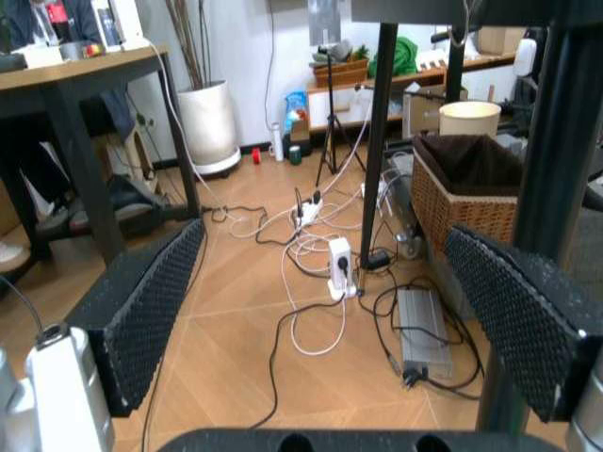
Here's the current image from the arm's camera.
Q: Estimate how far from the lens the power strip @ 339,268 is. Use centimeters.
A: 111
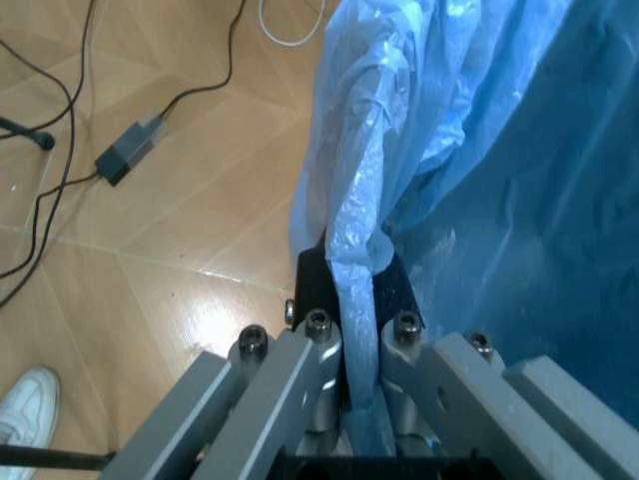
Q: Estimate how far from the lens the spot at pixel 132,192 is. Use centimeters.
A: 78
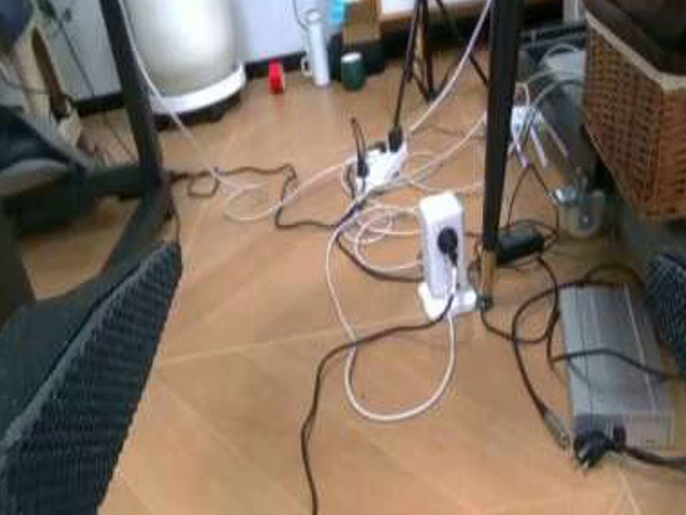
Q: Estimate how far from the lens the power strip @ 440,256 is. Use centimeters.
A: 106
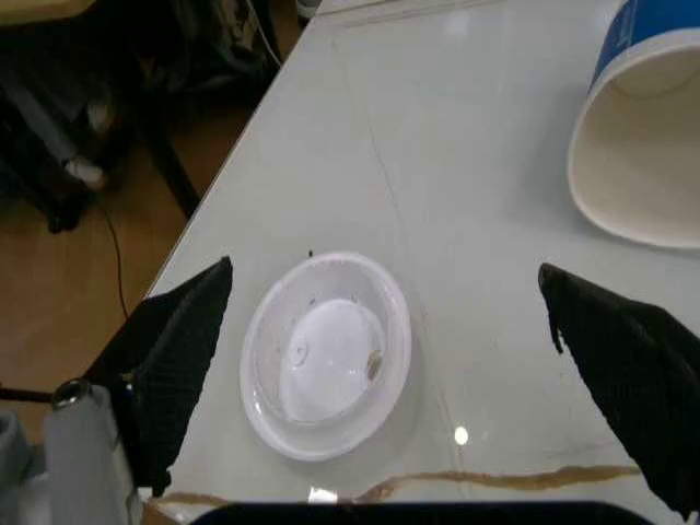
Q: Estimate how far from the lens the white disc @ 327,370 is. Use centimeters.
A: 19
